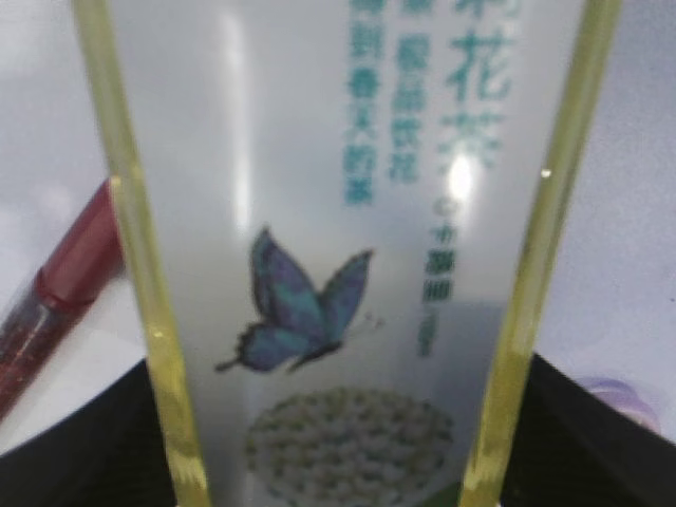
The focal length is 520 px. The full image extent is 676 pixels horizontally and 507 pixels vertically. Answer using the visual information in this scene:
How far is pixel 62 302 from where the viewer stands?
118mm

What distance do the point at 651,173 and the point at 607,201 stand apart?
0.01 m

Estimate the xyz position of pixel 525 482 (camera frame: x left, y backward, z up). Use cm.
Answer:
(-3.3, -9.3, -4.4)

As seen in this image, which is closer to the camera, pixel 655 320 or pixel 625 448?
pixel 625 448

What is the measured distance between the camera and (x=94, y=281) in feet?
0.38

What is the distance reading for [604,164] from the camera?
11.8 centimetres

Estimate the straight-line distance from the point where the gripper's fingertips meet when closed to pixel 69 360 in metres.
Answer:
0.08

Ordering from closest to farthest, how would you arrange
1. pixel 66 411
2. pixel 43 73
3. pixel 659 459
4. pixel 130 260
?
1. pixel 659 459
2. pixel 43 73
3. pixel 130 260
4. pixel 66 411

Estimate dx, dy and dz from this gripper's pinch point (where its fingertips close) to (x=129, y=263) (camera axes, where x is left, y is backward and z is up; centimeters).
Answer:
(5.0, -0.5, 1.8)

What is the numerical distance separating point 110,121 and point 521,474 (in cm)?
10.6

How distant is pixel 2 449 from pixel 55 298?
0.246 ft

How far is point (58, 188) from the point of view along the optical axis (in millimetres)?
117

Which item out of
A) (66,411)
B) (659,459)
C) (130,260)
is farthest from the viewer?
(66,411)

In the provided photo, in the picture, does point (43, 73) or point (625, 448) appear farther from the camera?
point (43, 73)

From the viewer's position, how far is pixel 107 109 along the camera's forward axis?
0.357 feet

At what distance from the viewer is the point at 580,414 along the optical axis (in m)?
0.08

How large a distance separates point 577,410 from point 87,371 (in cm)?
12.4

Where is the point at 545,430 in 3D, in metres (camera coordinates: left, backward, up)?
(-0.033, -0.084, -0.032)

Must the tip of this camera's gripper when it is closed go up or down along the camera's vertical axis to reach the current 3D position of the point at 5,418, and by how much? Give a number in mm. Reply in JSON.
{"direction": "down", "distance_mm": 28}

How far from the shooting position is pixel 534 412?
8.8 centimetres

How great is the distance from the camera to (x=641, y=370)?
151 mm

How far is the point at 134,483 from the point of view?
0.270 ft

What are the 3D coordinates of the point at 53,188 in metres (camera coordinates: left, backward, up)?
(0.064, -0.117, 0.010)

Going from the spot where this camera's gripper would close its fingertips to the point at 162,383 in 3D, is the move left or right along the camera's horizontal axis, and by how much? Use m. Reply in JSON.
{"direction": "left", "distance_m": 0.031}

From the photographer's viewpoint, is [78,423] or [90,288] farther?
[90,288]

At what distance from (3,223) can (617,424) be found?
0.427 ft

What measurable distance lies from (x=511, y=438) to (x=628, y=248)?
0.202 ft
